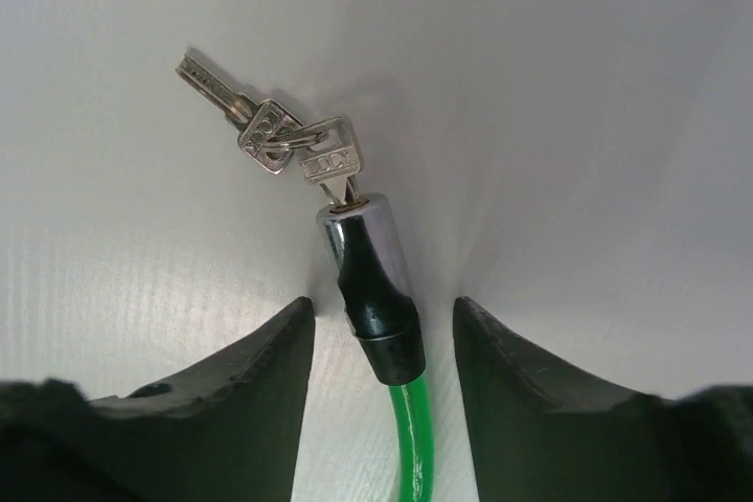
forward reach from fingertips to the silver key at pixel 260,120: 3.1 centimeters
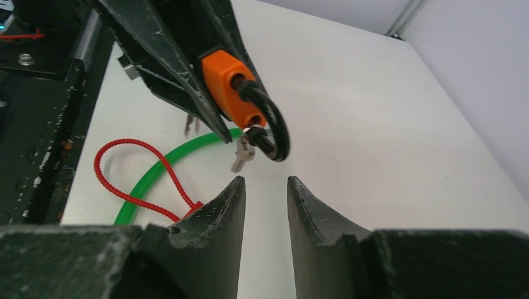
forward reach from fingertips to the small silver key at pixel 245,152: 1.7 centimeters
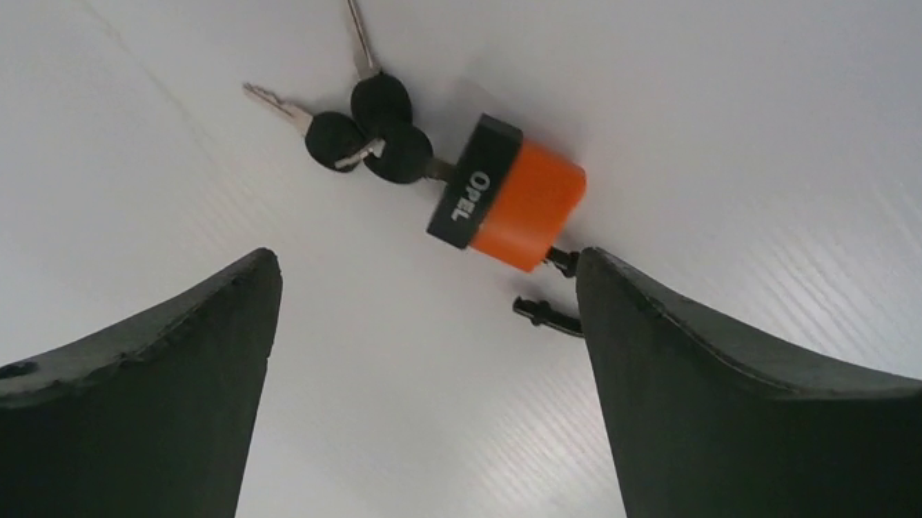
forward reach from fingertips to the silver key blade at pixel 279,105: 9.0 centimeters
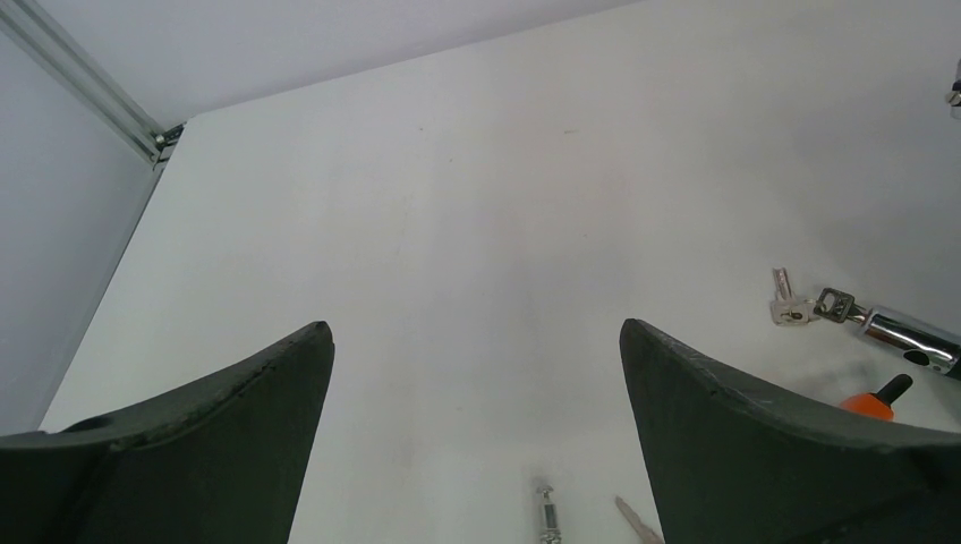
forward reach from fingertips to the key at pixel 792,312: 8.4 centimeters
